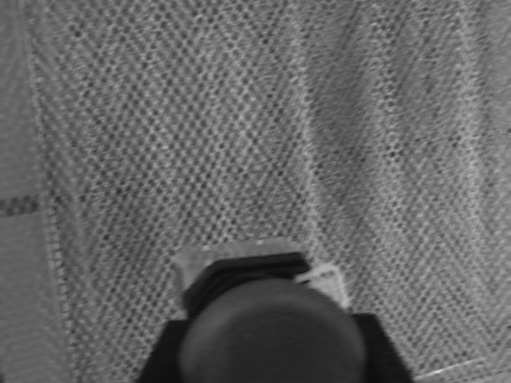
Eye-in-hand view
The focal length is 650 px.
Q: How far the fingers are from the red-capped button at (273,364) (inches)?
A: About 1.1 inches from the red-capped button at (273,364).
